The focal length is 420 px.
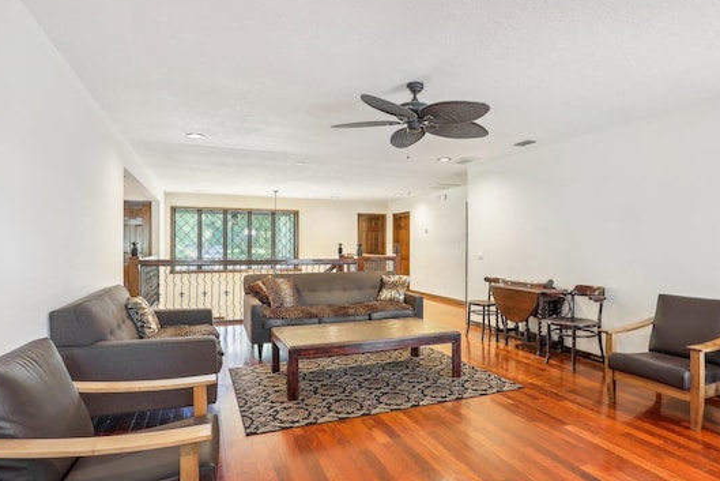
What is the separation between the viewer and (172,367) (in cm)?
266

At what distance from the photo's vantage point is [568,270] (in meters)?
4.64

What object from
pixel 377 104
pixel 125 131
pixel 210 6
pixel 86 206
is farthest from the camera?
pixel 125 131

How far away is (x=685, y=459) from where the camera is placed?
7.58 ft

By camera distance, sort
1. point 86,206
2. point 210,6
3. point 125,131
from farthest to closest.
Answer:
point 125,131 → point 86,206 → point 210,6

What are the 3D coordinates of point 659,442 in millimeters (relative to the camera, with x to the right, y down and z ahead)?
(1836, 1233, 2517)

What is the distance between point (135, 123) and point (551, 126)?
13.3ft

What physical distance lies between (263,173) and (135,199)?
74.3 inches

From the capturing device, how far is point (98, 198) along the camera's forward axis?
3.47 metres

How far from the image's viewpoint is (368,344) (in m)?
3.43

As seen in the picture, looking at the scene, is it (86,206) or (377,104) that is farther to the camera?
(86,206)

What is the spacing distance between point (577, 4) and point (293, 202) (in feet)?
29.4

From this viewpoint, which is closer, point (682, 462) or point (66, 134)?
point (682, 462)

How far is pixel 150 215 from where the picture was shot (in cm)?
727

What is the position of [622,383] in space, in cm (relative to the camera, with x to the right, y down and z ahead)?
(231, 125, 361)

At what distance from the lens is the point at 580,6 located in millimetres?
2014

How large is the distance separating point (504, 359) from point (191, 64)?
12.8ft

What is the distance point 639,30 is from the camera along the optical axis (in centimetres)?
224

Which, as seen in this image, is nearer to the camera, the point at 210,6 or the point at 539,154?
the point at 210,6

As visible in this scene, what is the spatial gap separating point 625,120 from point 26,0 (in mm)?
4515

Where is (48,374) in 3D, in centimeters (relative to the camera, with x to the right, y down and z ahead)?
(-120, 51, 167)

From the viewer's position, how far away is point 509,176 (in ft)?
18.0

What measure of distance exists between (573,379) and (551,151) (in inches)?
101
